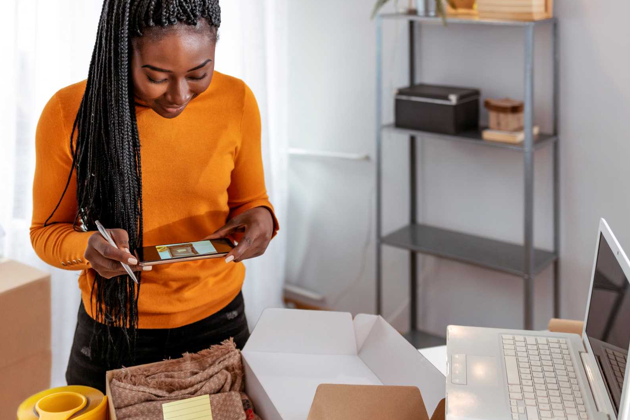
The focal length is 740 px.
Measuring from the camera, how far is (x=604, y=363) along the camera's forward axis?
1.11 meters

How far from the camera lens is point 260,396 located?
1.18 m

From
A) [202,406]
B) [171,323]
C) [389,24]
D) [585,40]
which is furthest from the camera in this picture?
[389,24]

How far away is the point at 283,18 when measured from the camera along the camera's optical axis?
3.13m

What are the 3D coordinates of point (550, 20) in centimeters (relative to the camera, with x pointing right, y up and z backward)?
(78, 63, -244)

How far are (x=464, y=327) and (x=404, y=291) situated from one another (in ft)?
6.26

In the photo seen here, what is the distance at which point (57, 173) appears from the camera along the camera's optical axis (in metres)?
1.32

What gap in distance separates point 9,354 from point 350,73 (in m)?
1.82

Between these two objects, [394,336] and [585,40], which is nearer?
[394,336]

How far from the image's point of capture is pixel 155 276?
1.41 m

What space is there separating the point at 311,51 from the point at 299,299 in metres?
1.14

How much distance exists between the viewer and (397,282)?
3185 mm

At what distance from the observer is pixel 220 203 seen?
1450 mm

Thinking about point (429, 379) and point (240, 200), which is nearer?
point (429, 379)

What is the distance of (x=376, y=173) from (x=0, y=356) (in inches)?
64.7

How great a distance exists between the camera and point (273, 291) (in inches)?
126

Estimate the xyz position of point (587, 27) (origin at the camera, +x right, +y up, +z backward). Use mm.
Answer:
(907, 607, -2468)

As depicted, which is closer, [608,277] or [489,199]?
[608,277]

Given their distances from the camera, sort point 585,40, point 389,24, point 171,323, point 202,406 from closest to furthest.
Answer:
point 202,406 < point 171,323 < point 585,40 < point 389,24

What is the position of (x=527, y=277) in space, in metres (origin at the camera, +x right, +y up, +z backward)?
(0.73, -0.23, -2.56)

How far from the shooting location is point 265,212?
57.5 inches

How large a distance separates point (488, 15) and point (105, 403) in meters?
1.89

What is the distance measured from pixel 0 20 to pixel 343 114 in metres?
1.48
